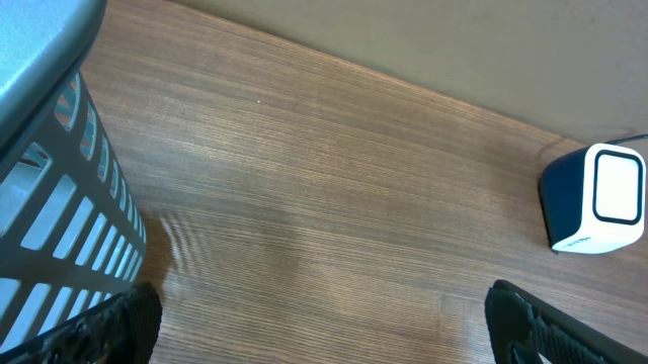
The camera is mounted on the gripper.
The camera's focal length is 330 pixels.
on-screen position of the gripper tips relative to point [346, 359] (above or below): above
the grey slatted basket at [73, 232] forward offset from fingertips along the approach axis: 4.8 cm
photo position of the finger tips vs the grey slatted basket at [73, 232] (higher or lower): lower
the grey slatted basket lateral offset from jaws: 11.0 cm left
